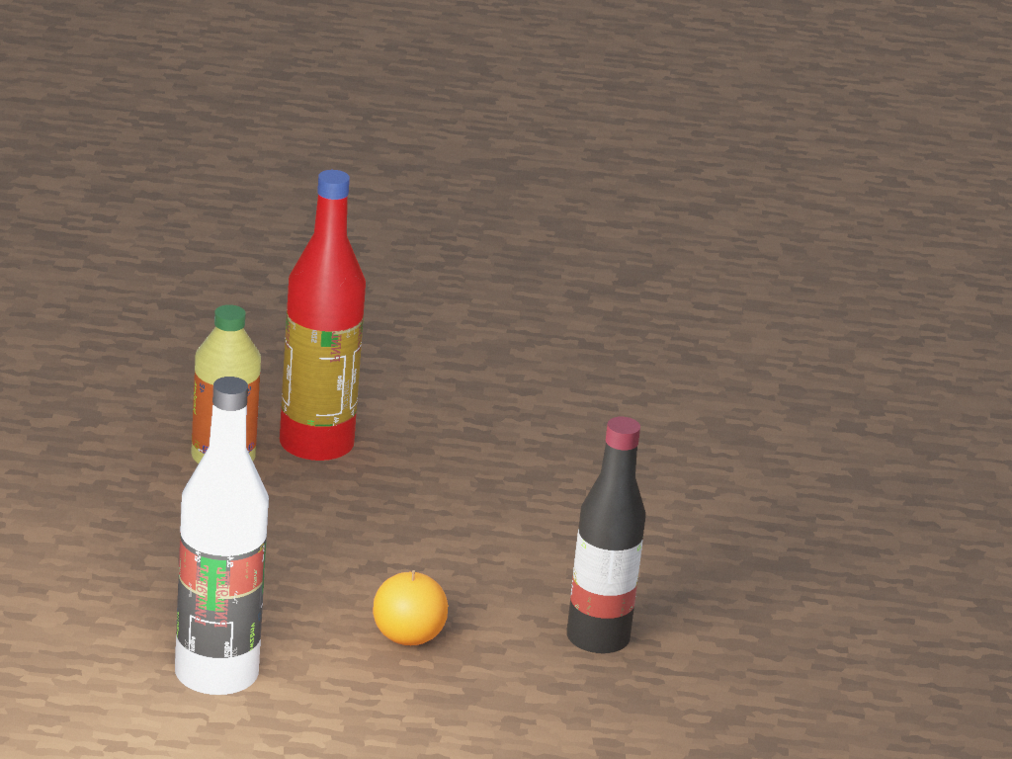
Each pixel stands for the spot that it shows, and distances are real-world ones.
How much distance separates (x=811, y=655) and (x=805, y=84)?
126.3cm

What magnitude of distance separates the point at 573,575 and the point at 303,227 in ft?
2.694

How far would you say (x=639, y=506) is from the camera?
2947 millimetres

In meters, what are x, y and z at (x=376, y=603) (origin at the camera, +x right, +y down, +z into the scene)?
(-0.119, 0.206, 2.975)

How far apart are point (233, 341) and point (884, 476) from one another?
0.686 metres

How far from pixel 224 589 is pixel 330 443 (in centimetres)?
42.6

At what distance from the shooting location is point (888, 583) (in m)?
3.150

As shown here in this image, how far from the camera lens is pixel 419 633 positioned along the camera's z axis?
296.2 cm

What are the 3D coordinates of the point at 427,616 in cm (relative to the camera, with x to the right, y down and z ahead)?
(-7.2, 21.6, 295.7)

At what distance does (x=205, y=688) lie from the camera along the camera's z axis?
289.9 cm

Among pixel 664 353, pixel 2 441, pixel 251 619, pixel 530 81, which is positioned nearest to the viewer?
pixel 251 619

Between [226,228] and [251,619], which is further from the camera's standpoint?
[226,228]

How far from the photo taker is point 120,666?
292.6cm

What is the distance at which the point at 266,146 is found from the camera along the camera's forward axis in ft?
12.602

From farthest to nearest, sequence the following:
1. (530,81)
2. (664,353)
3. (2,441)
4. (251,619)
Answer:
(530,81), (664,353), (2,441), (251,619)

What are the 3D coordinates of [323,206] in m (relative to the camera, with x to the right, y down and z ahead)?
(-0.177, -0.168, 3.136)

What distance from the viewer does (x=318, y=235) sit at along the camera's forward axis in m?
3.153

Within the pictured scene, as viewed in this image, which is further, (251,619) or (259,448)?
(259,448)

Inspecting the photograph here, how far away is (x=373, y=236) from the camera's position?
3.671 m

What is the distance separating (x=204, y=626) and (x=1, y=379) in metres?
0.577

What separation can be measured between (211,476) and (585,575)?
14.98 inches

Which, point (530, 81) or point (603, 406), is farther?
point (530, 81)

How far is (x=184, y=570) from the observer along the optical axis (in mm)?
2854
